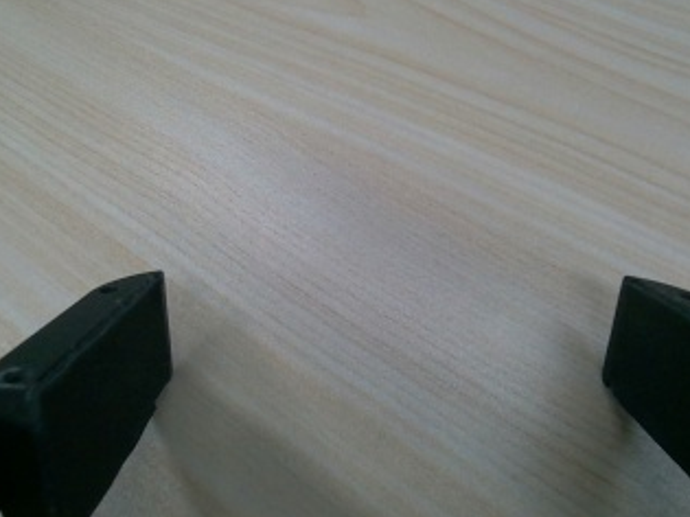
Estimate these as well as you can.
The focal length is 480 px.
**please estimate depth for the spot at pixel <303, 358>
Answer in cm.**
10.1 cm

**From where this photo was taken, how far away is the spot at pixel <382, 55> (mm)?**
144 mm

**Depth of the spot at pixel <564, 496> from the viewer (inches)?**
3.5 in

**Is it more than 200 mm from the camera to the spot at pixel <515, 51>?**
no

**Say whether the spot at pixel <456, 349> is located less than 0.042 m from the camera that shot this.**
no

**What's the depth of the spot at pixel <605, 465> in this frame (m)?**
0.093 m

